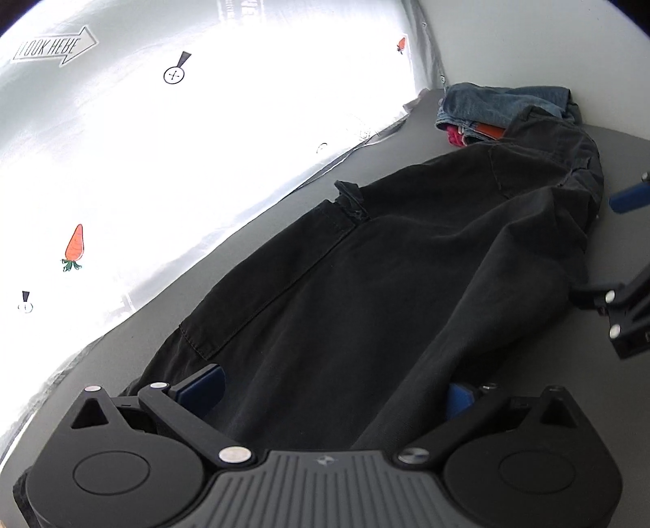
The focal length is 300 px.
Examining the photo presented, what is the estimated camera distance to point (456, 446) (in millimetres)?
64

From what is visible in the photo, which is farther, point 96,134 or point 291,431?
point 96,134

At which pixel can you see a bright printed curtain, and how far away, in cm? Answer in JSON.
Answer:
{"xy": [183, 142], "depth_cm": 36.2}

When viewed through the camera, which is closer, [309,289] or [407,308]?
[407,308]

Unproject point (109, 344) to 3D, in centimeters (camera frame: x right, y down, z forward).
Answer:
(-34.6, 8.1, 39.8)

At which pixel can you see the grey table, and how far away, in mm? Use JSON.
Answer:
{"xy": [561, 366], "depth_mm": 153}

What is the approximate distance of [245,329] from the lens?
241 millimetres

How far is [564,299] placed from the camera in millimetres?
159

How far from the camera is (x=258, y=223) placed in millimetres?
501

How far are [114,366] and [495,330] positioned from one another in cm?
45.0

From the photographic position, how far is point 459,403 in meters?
0.101

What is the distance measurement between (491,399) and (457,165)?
28.0 cm

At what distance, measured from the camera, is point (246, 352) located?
237 mm

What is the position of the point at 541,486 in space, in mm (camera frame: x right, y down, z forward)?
(44, 39, 41)

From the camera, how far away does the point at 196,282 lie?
43.0 cm

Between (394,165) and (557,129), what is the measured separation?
29.8 cm

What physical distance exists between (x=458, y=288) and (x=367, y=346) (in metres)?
0.080

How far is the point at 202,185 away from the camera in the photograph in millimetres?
422

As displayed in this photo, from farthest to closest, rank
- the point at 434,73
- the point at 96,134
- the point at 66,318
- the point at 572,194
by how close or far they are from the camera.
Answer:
the point at 434,73, the point at 66,318, the point at 96,134, the point at 572,194
